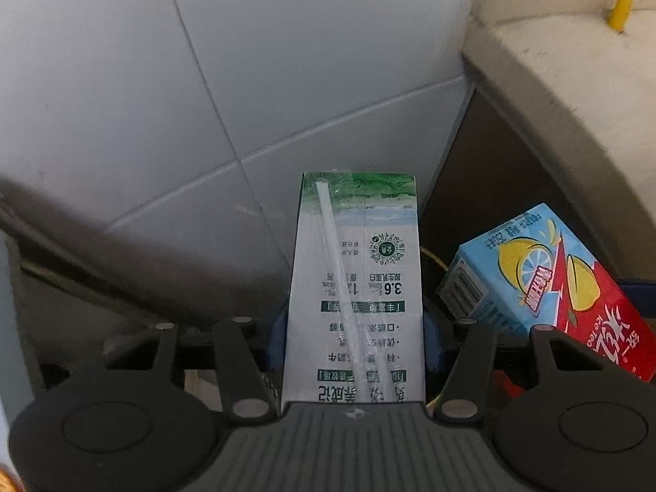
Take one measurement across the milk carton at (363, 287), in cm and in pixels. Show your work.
Real size: about 4.9 cm
Opposite edges: (291, 289), (421, 286)
Apparent size = sqrt((421 - 291)^2 + (289 - 286)^2) = 130 px
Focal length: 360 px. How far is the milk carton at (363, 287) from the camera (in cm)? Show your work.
Distance from the camera = focal length * real size / apparent size = 360 * 4.9 / 130 = 13.6 cm
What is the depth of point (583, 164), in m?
0.201
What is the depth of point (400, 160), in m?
0.344
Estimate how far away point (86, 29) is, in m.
0.104
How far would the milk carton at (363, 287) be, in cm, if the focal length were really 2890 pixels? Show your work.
Distance from the camera = focal length * real size / apparent size = 2890 * 4.9 / 130 = 108.9 cm
